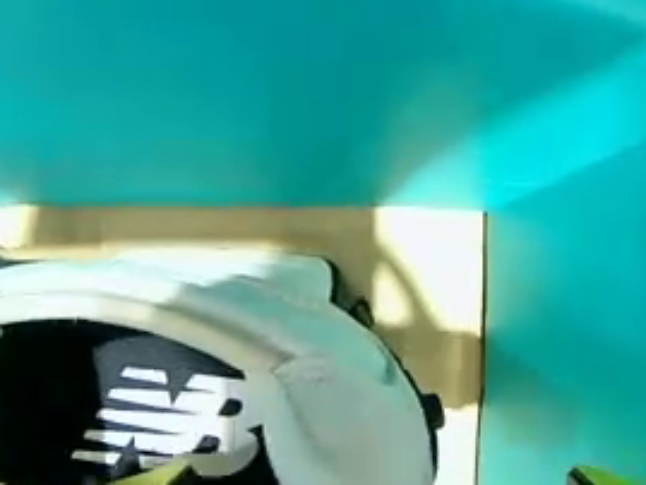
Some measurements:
which of the spot at (x=519, y=433) and the spot at (x=25, y=87) does the camera see from farther away
Reply in plain English.

The farther one is the spot at (x=519, y=433).

is the spot at (x=399, y=433) behind the spot at (x=402, y=270) depth-wise

nope

Would you say the spot at (x=133, y=428) or the spot at (x=354, y=111) is farther from the camera? Reply in plain English.

The spot at (x=133, y=428) is the more distant one.

How far from the camera would you say the spot at (x=627, y=339) is? Roughly is fine. Reply in plain English.

That's 0.10 meters.

